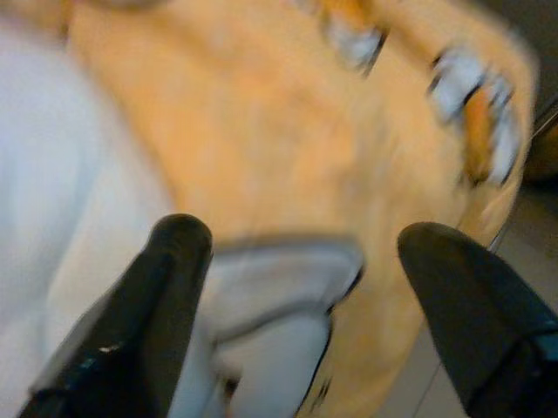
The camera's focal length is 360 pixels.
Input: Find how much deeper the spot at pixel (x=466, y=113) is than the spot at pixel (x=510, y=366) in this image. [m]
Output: 0.271
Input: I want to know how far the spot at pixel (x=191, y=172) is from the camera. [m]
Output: 0.188
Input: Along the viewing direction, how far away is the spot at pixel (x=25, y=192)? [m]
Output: 0.149
